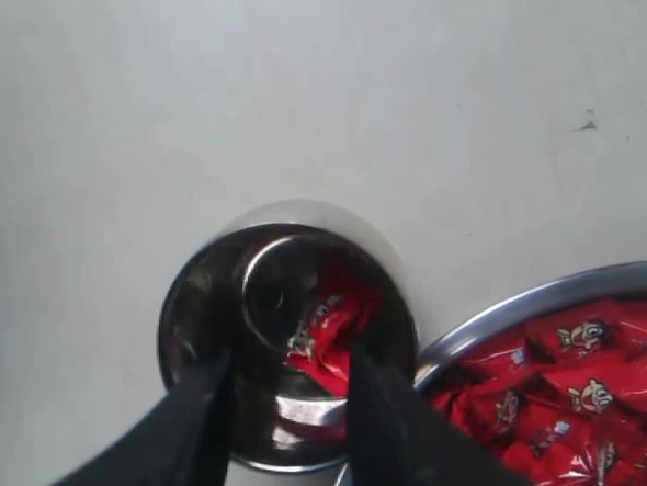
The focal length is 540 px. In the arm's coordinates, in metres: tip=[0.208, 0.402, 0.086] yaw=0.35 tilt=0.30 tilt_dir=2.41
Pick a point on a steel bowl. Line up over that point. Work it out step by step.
Steel bowl: at (616, 280)
Where the gripper would land: (317, 313)
Error right in the picture ≈ 0.093 m
Error up in the picture ≈ 0.017 m
Picture right, in the arm's axes = (cos(yaw), sin(yaw)) = (cos(0.35), sin(0.35)) = (0.939, 0.343)
Picture up, in the arm's axes = (-sin(yaw), cos(yaw)) = (-0.343, 0.939)
Move = error right × picture right + error up × picture up = 0.093 × (0.939, 0.343) + 0.017 × (-0.343, 0.939) = (0.081, 0.048) m
Target = tip + move = (0.208, 0.402) + (0.081, 0.048) = (0.289, 0.450) m
Length of the move = √(0.081² + 0.048²) = 0.094 m
Already lined up (within 0.02 m)? 0.094 ≥ 0.02, so no
